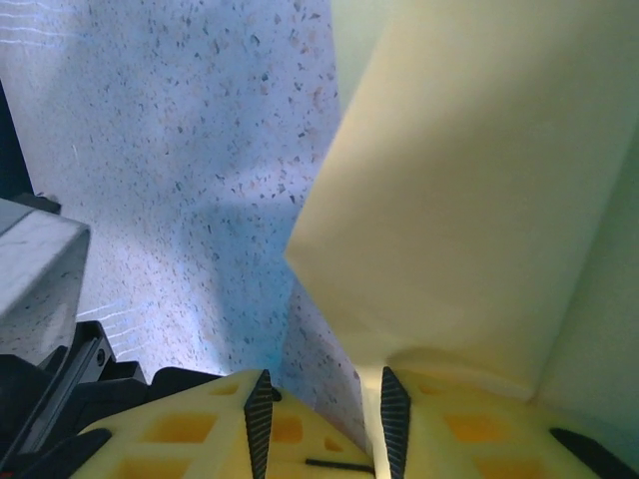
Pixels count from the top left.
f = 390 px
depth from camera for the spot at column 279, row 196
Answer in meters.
0.120 m
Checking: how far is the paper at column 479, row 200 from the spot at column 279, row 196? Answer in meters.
0.065 m
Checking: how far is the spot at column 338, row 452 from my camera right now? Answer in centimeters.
11.4 cm
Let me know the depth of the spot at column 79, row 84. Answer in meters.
0.255 m
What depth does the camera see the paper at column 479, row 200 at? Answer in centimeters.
7.1 cm
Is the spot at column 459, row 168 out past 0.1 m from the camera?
No
